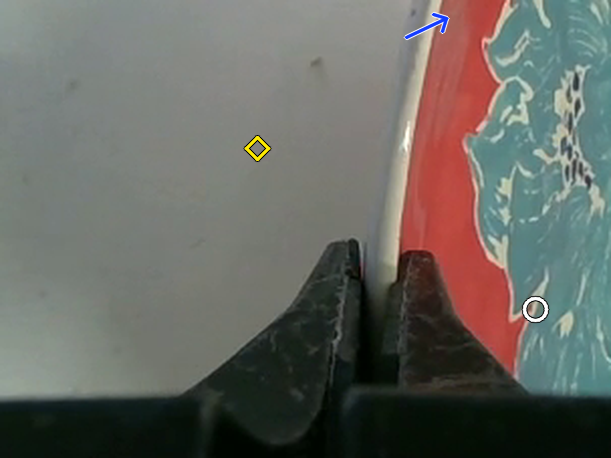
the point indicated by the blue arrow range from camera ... 14.0 centimeters.
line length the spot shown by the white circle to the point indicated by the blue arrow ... 11.2 centimeters.
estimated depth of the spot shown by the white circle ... 22.4 centimeters.
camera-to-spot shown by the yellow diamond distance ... 25.0 centimeters.
